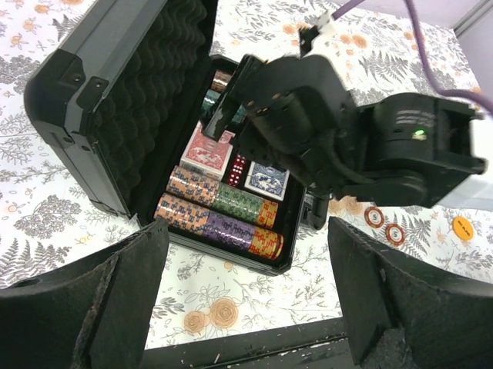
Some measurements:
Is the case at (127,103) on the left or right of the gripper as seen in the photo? left
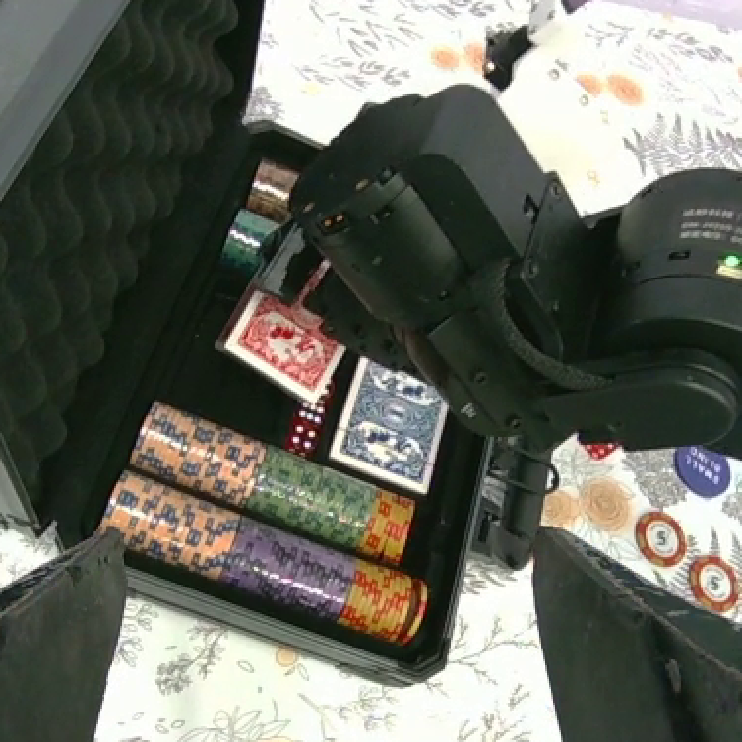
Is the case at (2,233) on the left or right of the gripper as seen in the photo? left
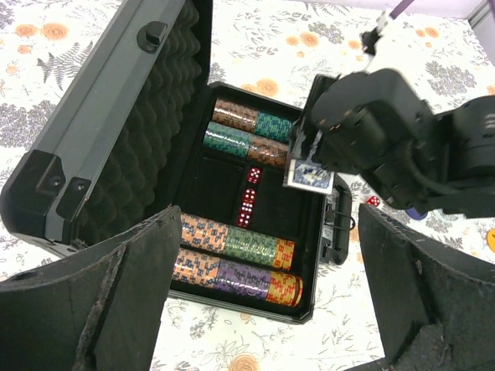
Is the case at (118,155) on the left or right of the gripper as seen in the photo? left
